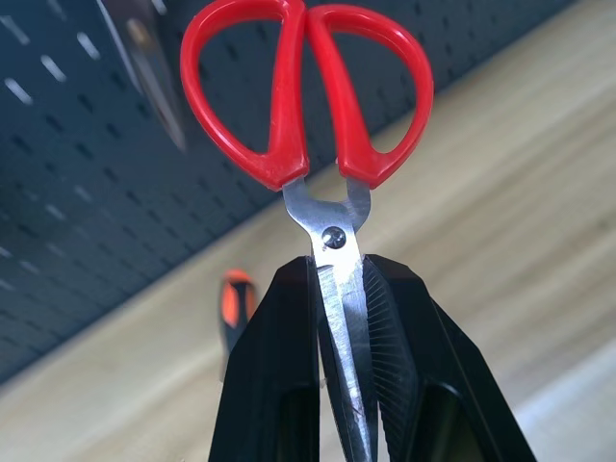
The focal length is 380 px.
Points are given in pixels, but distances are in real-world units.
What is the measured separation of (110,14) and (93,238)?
18.0cm

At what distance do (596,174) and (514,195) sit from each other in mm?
51

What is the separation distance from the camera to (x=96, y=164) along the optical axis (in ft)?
0.856

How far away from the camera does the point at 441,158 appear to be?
11.85 inches

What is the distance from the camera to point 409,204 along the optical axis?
0.287 m

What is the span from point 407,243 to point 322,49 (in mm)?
182

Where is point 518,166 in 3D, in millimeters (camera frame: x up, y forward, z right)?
(48, 272, 151)

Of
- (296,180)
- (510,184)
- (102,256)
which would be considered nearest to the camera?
(296,180)

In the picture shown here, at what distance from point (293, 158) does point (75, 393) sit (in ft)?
1.051

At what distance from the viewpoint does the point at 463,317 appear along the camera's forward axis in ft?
0.745

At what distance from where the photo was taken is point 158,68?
202 millimetres

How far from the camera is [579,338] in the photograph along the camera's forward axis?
0.199 metres

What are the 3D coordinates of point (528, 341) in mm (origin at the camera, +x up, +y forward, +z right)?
(-60, 207, 121)

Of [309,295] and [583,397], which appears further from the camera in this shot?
[583,397]

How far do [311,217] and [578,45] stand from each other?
35.1 centimetres

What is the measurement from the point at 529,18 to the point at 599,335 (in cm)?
28.8

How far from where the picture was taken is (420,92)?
4.43 inches

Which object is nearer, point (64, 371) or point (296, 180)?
point (296, 180)

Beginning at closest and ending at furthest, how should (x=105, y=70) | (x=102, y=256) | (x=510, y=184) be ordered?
1. (x=105, y=70)
2. (x=510, y=184)
3. (x=102, y=256)

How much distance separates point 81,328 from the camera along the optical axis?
35.4 cm

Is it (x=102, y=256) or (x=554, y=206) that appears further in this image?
(x=102, y=256)

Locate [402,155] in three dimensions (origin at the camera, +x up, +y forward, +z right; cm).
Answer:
(2.2, 10.7, 2.6)

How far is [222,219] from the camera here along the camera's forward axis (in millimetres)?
342
